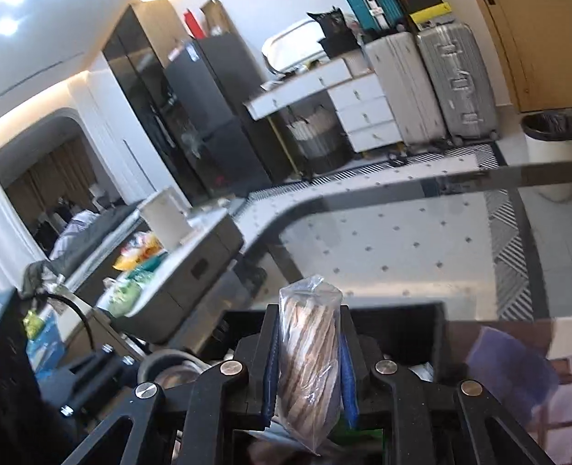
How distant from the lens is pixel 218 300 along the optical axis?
41.0 cm

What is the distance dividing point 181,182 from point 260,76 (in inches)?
57.17

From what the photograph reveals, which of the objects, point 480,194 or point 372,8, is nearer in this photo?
point 480,194

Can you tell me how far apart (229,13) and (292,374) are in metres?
2.72

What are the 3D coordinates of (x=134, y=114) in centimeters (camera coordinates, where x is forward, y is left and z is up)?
(258.2, 167.1, 129.6)

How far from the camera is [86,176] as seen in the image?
3.78 metres

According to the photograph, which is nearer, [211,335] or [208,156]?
[211,335]

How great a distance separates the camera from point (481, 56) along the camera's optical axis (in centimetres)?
101.0

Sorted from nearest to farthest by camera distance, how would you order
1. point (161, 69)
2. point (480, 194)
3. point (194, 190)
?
point (480, 194), point (161, 69), point (194, 190)

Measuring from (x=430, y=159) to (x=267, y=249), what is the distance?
136.4cm

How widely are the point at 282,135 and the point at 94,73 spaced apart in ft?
8.64

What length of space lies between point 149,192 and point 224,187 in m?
1.23

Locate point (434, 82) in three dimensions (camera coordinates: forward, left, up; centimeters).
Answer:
(126.2, -81.0, 85.8)

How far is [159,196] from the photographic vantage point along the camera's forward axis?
1.01 meters

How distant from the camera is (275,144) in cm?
224.6

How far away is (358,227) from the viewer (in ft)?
1.32

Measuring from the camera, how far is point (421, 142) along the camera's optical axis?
1.54 metres

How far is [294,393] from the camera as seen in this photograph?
9.0 cm

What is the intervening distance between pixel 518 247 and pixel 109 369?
15.06 inches

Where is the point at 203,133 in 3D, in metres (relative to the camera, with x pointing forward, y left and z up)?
(2.286, 0.731, 0.866)

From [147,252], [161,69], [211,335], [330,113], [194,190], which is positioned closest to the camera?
[211,335]

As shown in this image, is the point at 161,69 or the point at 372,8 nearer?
the point at 372,8

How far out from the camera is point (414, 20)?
115.0cm
